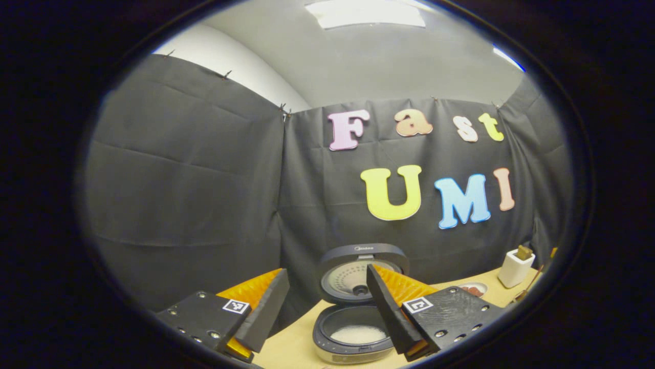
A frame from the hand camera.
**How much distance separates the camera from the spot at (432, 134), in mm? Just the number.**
839

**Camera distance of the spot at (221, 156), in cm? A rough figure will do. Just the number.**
69

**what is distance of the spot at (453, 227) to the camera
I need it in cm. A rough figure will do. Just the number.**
68

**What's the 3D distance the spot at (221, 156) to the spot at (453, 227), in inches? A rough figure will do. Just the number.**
51

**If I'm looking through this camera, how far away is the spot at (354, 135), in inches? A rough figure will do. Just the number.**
40

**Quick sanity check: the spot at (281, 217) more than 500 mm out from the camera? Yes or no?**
Yes

